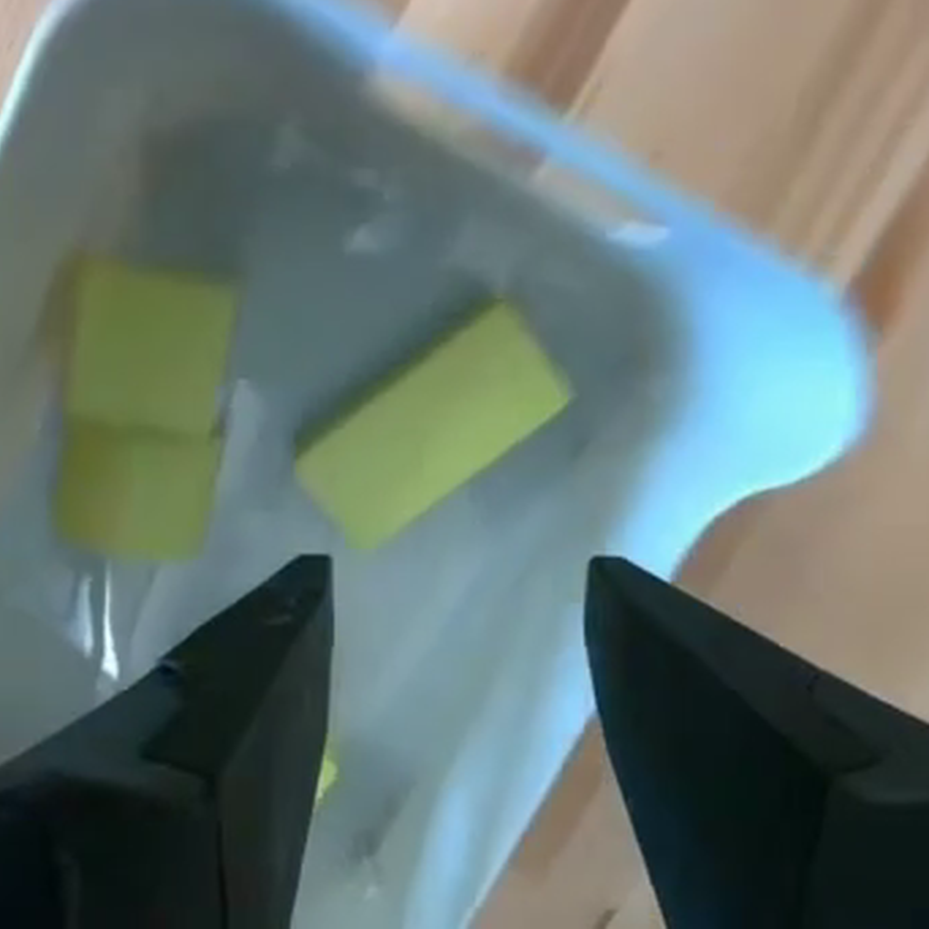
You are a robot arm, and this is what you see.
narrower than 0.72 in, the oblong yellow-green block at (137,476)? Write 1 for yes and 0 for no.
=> 0
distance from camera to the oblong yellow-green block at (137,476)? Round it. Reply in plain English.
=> The depth is 7 in.
